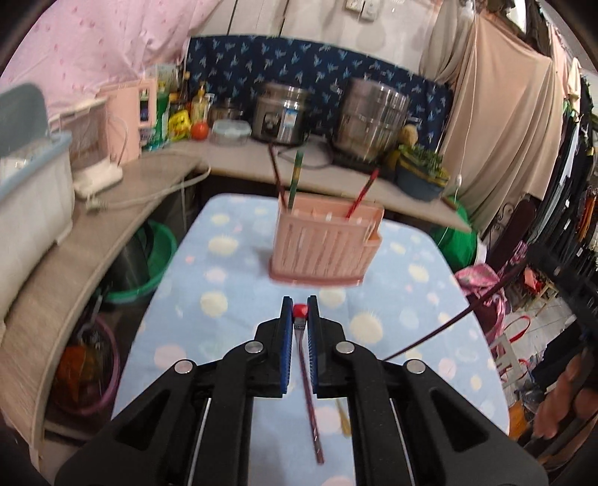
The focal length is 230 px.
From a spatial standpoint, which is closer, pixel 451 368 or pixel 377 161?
pixel 451 368

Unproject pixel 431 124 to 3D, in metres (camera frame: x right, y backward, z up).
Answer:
(0.694, -0.945, 0.619)

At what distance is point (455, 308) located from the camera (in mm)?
435

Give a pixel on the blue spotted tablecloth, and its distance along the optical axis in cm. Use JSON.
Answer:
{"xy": [422, 299], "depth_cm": 43.7}

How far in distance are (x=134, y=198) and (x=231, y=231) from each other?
0.237 meters

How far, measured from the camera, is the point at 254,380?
0.213ft

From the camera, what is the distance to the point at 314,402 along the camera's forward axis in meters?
0.253

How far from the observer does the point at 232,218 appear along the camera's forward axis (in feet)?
1.727

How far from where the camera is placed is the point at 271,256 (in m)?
0.456

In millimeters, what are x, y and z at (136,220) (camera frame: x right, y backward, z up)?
(-307, -352, 41)

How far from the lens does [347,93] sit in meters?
0.746

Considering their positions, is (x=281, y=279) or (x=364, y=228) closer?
(x=364, y=228)

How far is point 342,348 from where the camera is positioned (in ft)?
0.244

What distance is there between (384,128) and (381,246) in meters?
0.489

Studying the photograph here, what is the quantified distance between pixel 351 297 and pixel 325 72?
1056 millimetres

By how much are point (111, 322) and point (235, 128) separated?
80.2 centimetres

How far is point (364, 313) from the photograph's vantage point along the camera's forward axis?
387 mm

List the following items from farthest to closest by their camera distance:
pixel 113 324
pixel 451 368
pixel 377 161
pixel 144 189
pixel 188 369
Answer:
pixel 377 161, pixel 113 324, pixel 144 189, pixel 451 368, pixel 188 369
